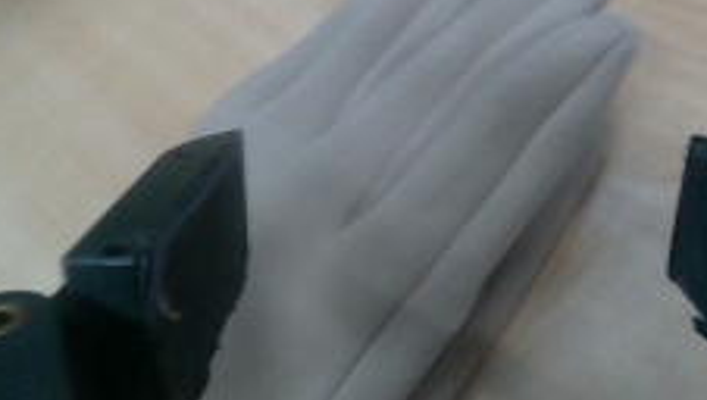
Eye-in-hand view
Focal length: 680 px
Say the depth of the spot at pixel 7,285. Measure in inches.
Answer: About 7.8 inches.
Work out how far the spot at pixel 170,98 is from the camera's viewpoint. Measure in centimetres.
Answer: About 21.8 centimetres.
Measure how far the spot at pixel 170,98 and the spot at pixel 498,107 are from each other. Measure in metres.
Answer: About 0.114 metres.
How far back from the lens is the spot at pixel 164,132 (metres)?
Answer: About 0.211 metres.
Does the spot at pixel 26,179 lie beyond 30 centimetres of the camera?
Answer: No.
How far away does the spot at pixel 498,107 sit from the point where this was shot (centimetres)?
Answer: About 15.0 centimetres.
